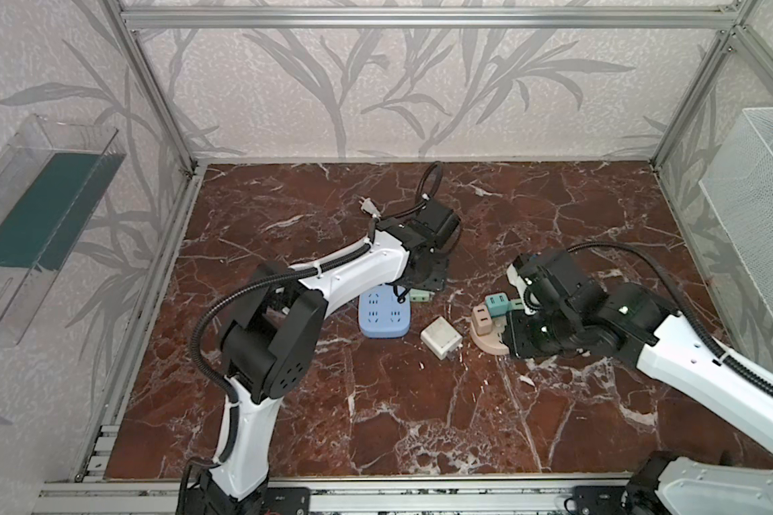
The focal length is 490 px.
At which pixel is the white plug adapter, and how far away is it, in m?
(440, 335), 0.915 m
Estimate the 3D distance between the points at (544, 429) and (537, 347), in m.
0.249
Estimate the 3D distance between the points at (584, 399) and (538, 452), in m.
0.131
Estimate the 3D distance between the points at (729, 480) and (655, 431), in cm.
29.3
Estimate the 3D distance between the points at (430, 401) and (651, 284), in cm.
52.5
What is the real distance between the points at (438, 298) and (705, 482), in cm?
52.3
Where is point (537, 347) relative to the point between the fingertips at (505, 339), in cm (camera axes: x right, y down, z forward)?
2.3, -1.7, -10.3
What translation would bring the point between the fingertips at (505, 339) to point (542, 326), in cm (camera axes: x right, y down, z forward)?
2.4, -5.0, -12.3
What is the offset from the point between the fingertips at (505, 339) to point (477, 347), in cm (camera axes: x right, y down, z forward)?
-2.2, 5.5, 14.5
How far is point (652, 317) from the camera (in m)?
0.526
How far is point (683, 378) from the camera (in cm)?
49.9
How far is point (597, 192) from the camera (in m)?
1.184
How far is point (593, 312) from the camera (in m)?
0.548
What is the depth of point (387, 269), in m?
0.660
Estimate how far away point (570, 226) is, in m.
1.119
